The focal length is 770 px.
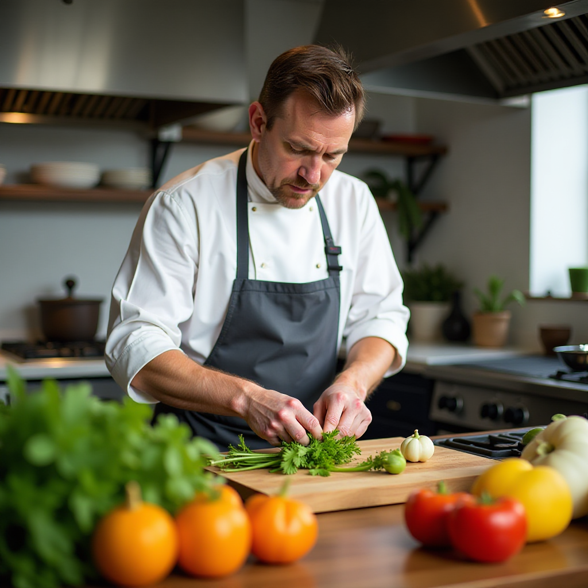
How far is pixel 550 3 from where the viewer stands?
6.06 feet

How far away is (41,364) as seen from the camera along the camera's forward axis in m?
2.79

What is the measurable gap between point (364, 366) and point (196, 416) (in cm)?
44

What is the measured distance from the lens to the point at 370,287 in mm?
2176

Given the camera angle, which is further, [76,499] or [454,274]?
[454,274]

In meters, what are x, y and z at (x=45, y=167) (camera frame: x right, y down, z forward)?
(-1.04, -0.53, 3.19)

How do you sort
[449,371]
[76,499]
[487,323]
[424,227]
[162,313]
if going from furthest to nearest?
[424,227] > [487,323] > [449,371] > [162,313] > [76,499]

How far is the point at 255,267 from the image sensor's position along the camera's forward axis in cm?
198

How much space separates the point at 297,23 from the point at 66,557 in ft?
11.5

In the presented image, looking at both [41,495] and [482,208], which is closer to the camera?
[41,495]

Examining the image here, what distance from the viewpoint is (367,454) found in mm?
1527

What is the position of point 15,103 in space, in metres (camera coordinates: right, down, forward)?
(-1.15, -0.79, 3.18)

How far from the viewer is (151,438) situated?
2.97ft

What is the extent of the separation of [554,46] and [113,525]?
224 centimetres

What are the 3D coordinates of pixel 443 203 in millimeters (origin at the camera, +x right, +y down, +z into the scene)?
(772, -469, 3971)

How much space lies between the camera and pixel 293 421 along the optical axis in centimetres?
146

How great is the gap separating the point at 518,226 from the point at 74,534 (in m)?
3.01

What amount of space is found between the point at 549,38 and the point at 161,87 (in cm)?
138

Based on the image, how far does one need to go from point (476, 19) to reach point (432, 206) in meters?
1.89

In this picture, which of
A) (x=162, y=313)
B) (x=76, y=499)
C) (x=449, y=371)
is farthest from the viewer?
(x=449, y=371)

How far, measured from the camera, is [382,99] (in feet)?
13.9

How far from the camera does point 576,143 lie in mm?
3473

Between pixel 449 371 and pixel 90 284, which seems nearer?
pixel 449 371
